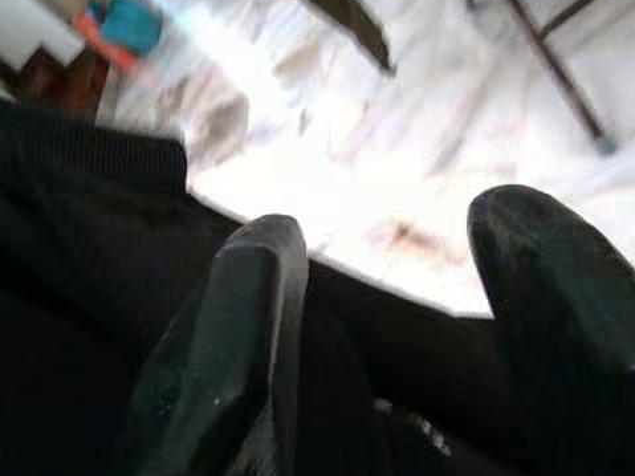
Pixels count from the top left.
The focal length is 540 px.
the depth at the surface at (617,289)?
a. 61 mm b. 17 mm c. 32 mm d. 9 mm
a. 61 mm

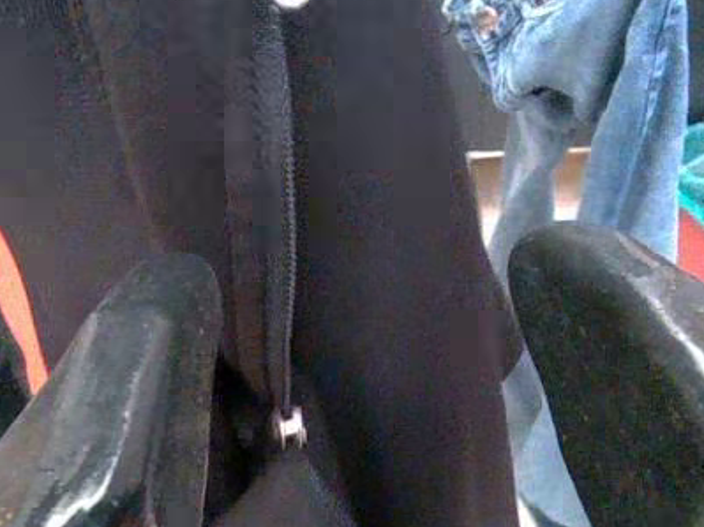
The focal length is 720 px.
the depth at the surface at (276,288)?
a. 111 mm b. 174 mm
a. 111 mm

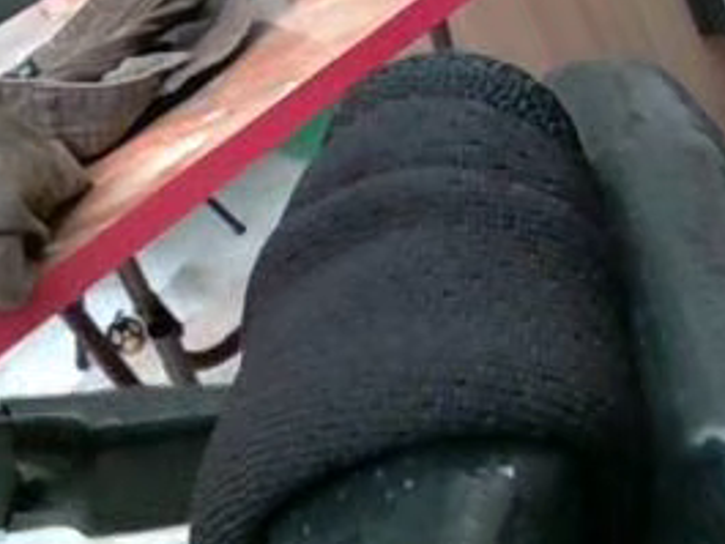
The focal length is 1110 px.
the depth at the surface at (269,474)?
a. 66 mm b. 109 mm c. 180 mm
a. 66 mm

